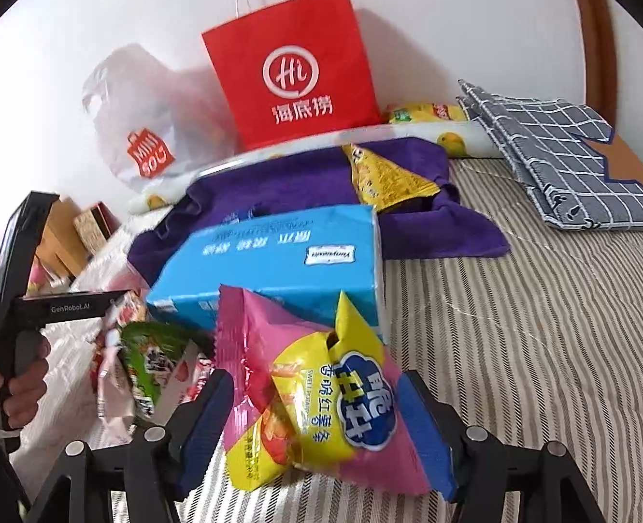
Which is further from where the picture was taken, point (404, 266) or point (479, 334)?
point (404, 266)

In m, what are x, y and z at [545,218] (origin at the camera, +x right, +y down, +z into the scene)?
(0.222, -0.050, 0.232)

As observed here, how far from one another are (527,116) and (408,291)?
0.375 meters

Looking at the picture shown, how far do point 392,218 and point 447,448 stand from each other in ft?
0.580

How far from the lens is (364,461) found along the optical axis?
9.2cm

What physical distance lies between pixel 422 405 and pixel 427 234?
0.524 feet

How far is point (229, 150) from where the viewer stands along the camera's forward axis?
0.494 m

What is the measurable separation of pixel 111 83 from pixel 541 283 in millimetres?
611

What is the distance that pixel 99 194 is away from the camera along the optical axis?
2.307 feet

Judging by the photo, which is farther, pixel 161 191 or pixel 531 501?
pixel 161 191

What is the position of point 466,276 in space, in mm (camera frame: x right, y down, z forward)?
(110, 9, 207)

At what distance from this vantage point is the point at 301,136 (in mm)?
446

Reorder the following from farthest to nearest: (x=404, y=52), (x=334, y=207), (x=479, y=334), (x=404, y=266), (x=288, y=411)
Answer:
(x=404, y=52), (x=404, y=266), (x=334, y=207), (x=479, y=334), (x=288, y=411)

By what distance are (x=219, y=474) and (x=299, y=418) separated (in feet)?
0.283

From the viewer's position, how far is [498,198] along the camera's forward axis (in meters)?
0.284

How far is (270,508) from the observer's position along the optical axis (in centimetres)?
11.1

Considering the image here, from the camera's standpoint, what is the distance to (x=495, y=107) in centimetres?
30.0

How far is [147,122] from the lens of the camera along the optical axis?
1.319 ft

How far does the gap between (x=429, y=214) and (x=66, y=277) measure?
127.6 cm

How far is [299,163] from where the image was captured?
403 mm

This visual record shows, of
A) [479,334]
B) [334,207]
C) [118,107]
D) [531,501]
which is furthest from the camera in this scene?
[118,107]

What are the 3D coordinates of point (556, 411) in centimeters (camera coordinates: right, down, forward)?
(13.2, 7.8, 11.0)
